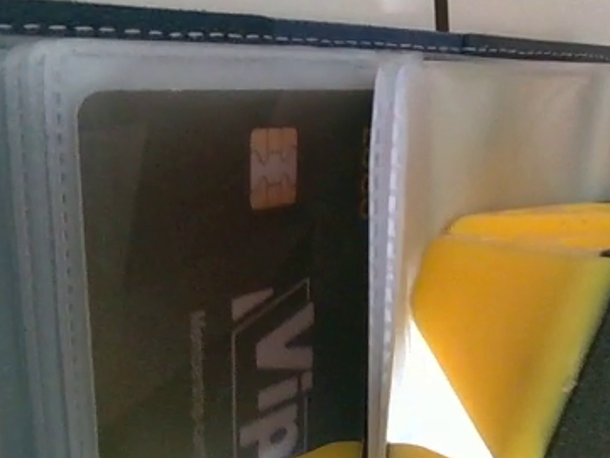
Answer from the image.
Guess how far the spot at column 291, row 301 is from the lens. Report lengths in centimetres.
~11cm
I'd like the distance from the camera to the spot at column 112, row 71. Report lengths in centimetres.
~9cm
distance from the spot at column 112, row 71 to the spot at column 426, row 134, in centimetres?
~6cm
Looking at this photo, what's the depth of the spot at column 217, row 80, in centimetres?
~9cm
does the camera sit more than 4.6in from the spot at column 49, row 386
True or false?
false
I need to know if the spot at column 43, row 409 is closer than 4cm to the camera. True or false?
false
